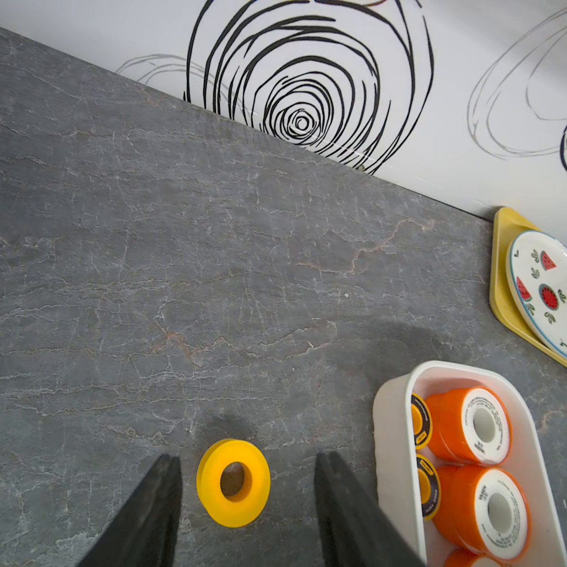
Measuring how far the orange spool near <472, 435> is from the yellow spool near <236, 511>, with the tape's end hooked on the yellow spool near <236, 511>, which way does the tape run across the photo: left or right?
right
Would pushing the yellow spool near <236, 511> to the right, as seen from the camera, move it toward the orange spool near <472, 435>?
yes
